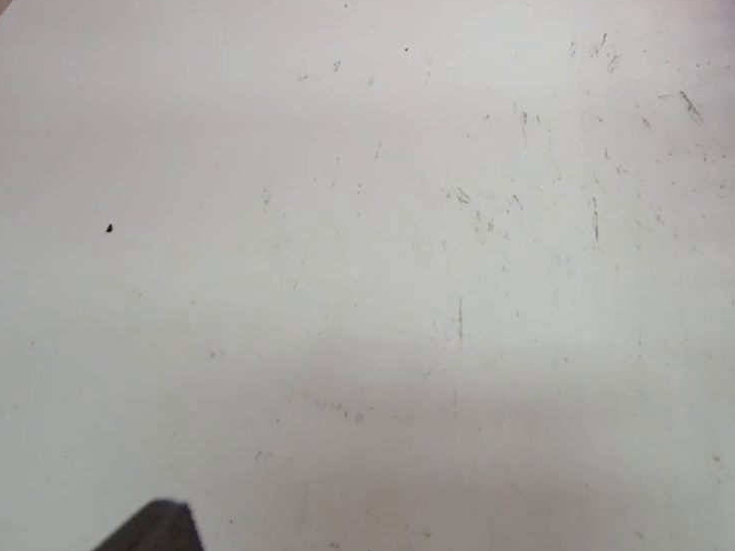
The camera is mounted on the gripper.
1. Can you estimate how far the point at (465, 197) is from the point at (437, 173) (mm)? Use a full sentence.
The straight-line distance between the point at (437, 173) and the point at (465, 197) is 15mm.
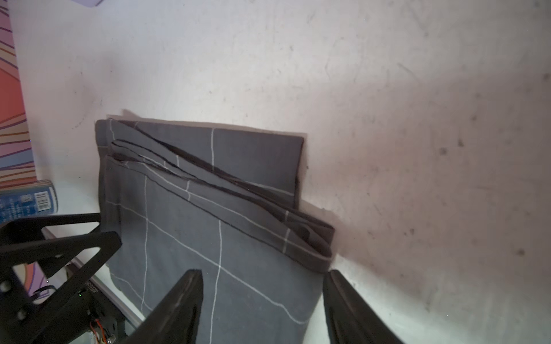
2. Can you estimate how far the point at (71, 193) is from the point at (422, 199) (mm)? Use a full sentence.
The straight-line distance between the point at (422, 199) and the point at (71, 193) is 448mm.
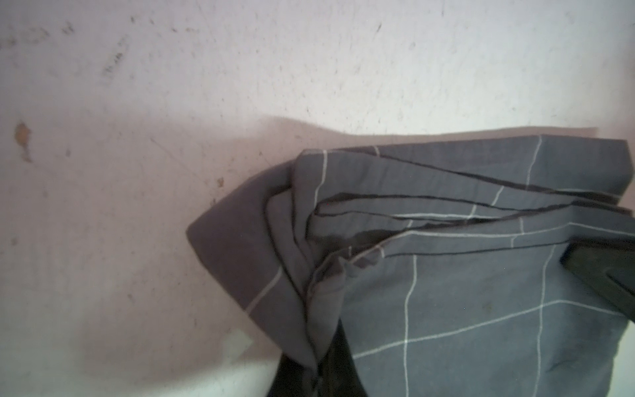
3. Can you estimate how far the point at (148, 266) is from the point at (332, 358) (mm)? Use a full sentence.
The straight-line distance between the point at (332, 358) and the point at (148, 266) is 70mm.
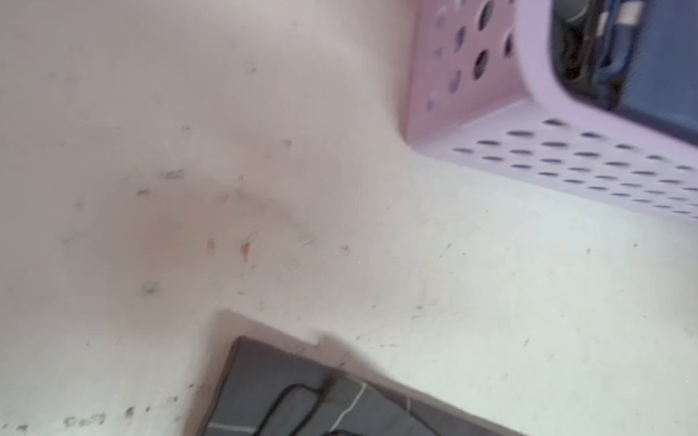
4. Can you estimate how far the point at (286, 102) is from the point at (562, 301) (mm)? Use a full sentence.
The straight-line distance between the point at (562, 301) and the point at (286, 102) is 161mm.
